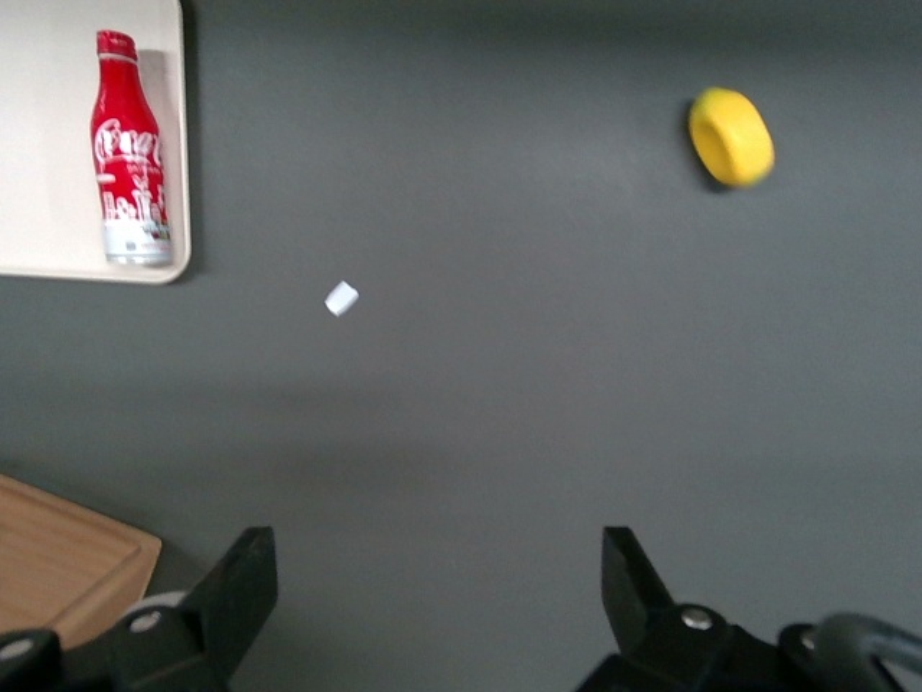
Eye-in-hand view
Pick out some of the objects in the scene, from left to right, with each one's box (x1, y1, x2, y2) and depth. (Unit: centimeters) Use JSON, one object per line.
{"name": "white tray", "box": [0, 0, 190, 284], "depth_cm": 50.9}
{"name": "brown wooden board", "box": [0, 476, 161, 647], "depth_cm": 48.3}
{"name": "red coca-cola bottle", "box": [91, 30, 171, 265], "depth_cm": 45.4}
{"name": "small white cube", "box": [326, 281, 359, 317], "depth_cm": 52.0}
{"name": "yellow lemon", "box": [689, 88, 775, 186], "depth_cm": 45.0}

